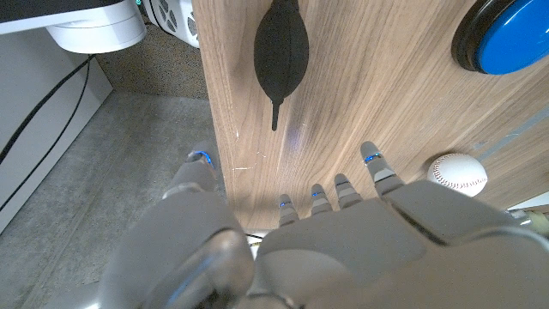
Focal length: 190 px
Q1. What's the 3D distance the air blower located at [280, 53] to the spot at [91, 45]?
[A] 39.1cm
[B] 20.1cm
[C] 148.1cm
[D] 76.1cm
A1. A

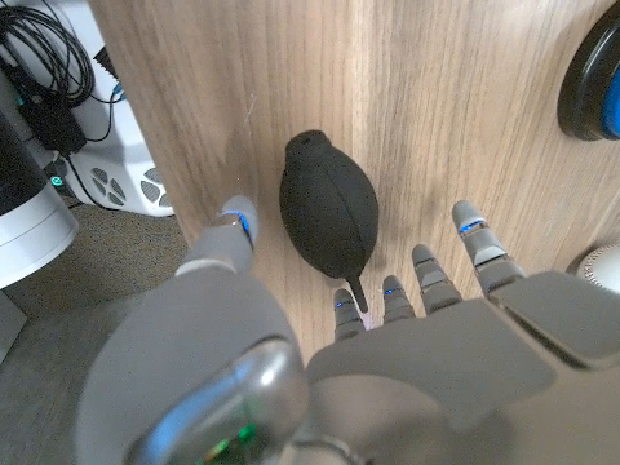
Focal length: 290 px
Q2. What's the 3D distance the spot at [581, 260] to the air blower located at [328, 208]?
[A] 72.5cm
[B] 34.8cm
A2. B

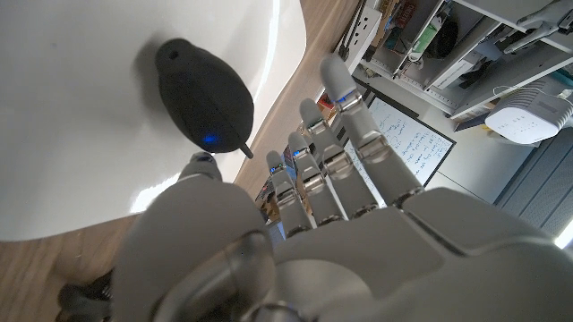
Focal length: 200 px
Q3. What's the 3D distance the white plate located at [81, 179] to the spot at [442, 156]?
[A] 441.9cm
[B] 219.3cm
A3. B

